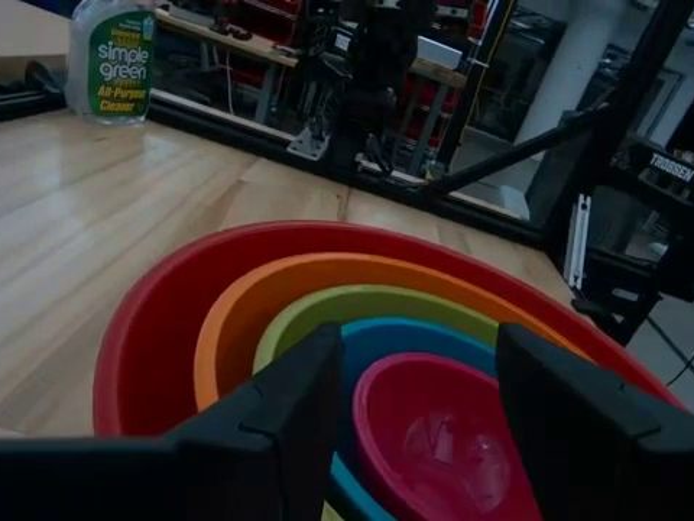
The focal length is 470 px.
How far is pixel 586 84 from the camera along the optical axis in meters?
4.811

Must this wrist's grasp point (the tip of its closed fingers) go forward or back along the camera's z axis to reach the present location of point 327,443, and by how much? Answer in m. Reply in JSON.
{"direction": "back", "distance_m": 0.021}

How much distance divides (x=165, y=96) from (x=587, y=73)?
5.181 meters

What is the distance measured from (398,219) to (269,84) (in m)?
2.638

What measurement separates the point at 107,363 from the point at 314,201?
492mm

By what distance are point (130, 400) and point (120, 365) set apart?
0.037 feet

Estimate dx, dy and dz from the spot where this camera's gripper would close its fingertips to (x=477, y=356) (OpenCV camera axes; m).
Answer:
(0.060, 0.038, 0.170)

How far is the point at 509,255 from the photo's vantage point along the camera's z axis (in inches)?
26.64

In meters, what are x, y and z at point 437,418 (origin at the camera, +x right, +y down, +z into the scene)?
(0.050, 0.088, 0.256)

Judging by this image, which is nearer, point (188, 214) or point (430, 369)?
point (430, 369)

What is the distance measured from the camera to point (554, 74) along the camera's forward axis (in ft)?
16.054

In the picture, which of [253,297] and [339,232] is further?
[339,232]

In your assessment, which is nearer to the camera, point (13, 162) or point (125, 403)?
point (125, 403)

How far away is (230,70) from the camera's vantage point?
12.070ft

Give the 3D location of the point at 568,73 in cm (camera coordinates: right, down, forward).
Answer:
(238.5, -201.5, 483.9)

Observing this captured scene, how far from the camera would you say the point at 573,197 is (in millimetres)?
700

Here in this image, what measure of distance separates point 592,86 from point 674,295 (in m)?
5.006

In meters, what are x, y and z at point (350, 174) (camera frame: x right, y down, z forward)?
(0.007, -0.133, 0.729)

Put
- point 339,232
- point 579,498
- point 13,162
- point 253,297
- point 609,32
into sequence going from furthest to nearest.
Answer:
point 609,32
point 13,162
point 339,232
point 253,297
point 579,498

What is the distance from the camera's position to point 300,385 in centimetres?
7.3

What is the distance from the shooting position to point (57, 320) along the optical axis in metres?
0.310

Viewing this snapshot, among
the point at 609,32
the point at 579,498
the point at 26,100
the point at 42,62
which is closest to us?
the point at 579,498

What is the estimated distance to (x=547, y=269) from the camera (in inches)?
26.57

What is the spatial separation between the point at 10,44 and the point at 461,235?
689 mm

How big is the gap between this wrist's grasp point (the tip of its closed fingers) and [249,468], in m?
0.066

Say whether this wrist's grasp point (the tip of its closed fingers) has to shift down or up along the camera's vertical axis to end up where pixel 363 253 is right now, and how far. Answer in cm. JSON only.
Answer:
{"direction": "up", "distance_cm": 2.4}

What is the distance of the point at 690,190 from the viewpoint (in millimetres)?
665
